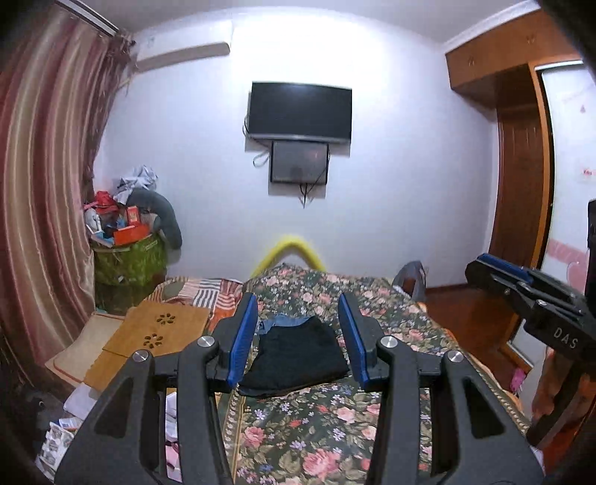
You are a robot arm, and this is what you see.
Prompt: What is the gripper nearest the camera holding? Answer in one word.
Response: Nothing

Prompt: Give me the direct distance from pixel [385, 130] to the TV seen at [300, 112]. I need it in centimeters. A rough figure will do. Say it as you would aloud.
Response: Sixty-nine centimetres.

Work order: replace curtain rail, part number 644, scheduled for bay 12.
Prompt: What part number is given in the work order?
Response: Part number 644

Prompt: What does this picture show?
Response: It shows a bedroom with a flower-patterned bed, dark folded clothing on top, screens on a white wall and black gripper jaws with blue pads in the foreground.

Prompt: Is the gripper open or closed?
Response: The gripper is open.

